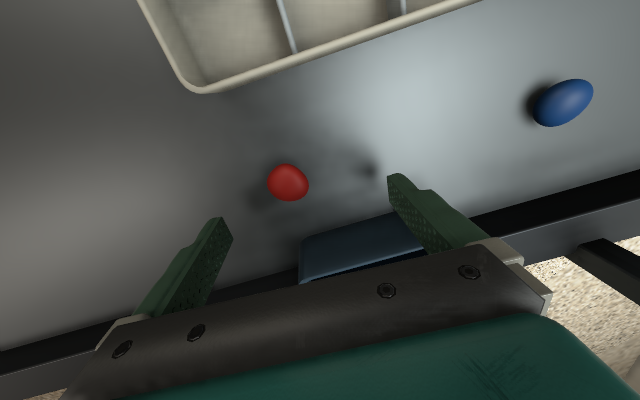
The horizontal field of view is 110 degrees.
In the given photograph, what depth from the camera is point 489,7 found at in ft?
0.414

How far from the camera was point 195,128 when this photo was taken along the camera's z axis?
14.4cm

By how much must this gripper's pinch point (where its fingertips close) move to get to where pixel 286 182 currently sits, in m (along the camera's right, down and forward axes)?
(-0.013, -0.017, -0.007)

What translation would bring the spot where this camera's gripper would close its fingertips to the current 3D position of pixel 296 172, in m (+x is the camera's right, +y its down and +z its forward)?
(-0.006, -0.024, -0.008)

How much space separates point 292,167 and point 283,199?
0.079 ft

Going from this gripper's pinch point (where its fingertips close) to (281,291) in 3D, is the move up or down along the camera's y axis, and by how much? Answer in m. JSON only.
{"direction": "down", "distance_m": 0.020}

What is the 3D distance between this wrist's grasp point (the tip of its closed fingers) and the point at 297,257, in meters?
0.064

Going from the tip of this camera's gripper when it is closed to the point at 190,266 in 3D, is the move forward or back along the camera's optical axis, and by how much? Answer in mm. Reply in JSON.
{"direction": "back", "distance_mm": 44}

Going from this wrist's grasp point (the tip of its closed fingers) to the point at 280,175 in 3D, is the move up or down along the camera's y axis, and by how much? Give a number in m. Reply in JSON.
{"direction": "up", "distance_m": 0.022}

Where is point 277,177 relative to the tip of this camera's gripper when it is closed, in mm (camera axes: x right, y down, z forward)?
(-18, -20, -7)

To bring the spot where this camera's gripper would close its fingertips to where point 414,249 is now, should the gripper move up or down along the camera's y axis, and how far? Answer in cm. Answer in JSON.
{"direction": "down", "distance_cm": 2.5}

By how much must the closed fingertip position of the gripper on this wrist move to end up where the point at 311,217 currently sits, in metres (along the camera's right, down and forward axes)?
(0.002, 0.008, 0.028)

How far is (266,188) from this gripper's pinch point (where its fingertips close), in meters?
0.036

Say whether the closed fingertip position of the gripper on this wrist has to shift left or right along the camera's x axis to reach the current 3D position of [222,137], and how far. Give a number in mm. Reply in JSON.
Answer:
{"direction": "left", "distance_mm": 55}

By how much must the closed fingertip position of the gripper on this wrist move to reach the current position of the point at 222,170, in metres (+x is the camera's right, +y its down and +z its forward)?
(-0.059, -0.026, 0.005)

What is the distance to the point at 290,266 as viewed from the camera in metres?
0.202

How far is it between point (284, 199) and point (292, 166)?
0.024 m

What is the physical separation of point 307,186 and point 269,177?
0.026 m

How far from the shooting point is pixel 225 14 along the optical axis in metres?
0.117

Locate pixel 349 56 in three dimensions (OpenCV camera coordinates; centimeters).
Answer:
(1.7, -8.4, 13.2)
